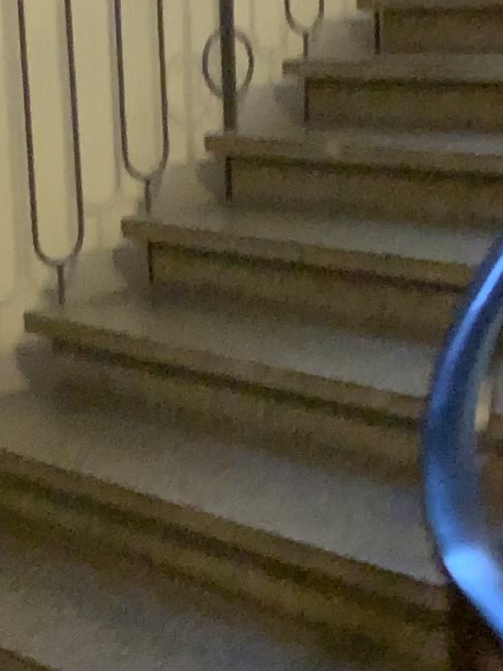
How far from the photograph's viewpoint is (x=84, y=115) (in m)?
3.32

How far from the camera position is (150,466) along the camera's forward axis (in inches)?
99.6

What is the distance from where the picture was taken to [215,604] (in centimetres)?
230

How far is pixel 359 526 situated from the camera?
2.22 m

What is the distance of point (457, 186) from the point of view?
2859 mm

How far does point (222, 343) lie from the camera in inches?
108

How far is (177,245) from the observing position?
125 inches

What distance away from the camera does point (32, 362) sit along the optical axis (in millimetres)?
3103

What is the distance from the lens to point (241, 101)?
3615mm

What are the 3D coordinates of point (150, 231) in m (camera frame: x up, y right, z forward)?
(0.24, -0.24, 3.24)
